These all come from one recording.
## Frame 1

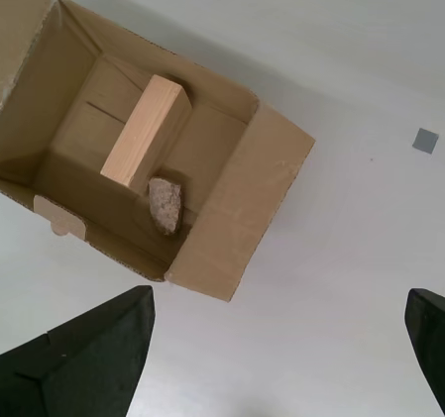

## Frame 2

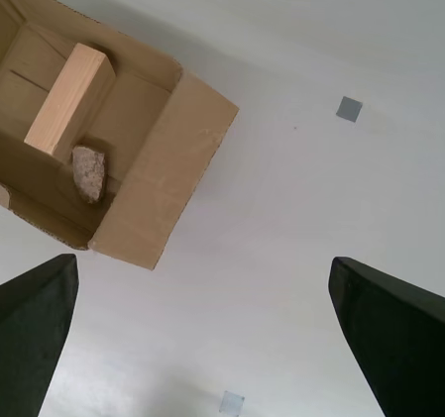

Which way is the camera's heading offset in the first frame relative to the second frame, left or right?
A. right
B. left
B
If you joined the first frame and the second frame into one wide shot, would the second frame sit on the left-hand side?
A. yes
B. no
B
